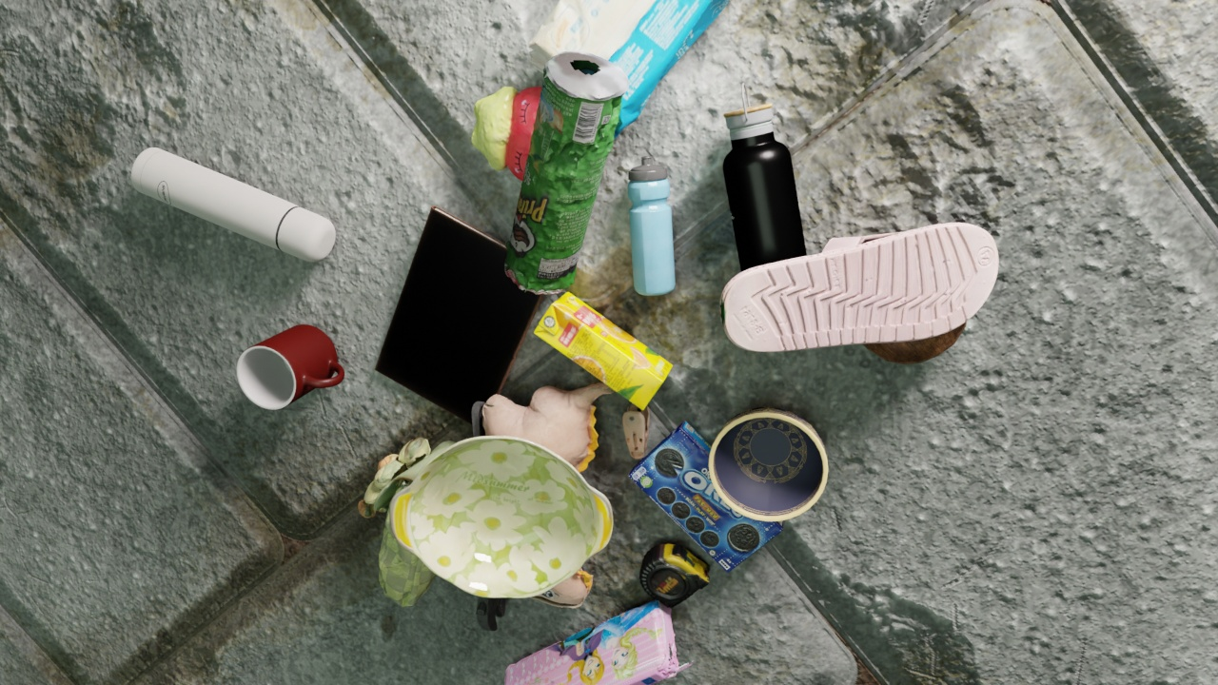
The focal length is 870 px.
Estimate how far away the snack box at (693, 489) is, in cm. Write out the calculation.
Edges: (655, 446), (754, 552)
Actual span across the view: about 15.2 cm
Apparent span = sqrt((754 - 655)^2 + (552 - 446)^2) = 145 px
Depth = focal length * actual span / apparent span = 870 * 15.2 / 145 = 91.2 cm
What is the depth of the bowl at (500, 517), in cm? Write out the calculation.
Edges: (388, 517), (612, 517)
Actual span across the view: about 22.5 cm
Apparent span = 612 - 388 = 224 px
Depth = focal length * actual span / apparent span = 870 * 22.5 / 224 = 87.4 cm
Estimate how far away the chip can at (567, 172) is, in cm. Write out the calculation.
Edges: (592, 54), (531, 292)
Actual span across the view: about 22.0 cm
Apparent span = sqrt((592 - 531)^2 + (292 - 54)^2) = 246 px
Depth = focal length * actual span / apparent span = 870 * 22.0 / 246 = 77.8 cm
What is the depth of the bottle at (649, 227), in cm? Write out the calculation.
Edges: (647, 157), (655, 295)
Actual span across the view: about 13.2 cm
Apparent span = sqrt((655 - 647)^2 + (295 - 157)^2) = 138 px
Depth = focal length * actual span / apparent span = 870 * 13.2 / 138 = 83.2 cm
